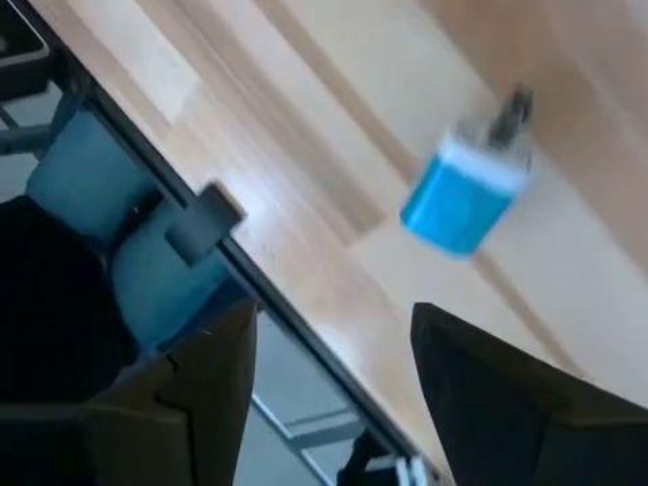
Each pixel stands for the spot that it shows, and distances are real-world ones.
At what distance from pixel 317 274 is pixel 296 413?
169.9 centimetres

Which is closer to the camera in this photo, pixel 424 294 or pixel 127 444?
pixel 127 444

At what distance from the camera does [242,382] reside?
0.089 m

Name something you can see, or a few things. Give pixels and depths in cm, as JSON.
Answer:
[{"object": "small blue block", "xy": [465, 203], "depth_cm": 13.4}]

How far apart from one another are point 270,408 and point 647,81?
187.7 cm

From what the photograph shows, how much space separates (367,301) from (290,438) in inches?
73.16

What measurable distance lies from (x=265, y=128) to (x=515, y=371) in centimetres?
14.7

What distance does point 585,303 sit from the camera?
0.162 m

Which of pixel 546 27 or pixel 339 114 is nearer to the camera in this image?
pixel 546 27

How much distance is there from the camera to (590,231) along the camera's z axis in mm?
149

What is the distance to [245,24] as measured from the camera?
0.169 meters

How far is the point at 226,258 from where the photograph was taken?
0.240 m

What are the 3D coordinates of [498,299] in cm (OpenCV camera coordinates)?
(6.8, 2.2, 17.7)

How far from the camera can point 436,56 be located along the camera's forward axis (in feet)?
0.473

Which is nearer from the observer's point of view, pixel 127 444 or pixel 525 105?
pixel 127 444

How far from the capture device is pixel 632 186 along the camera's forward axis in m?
0.138

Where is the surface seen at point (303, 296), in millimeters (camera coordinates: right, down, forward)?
(-11, 28, 227)

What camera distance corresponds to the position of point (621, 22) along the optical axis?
0.121 m
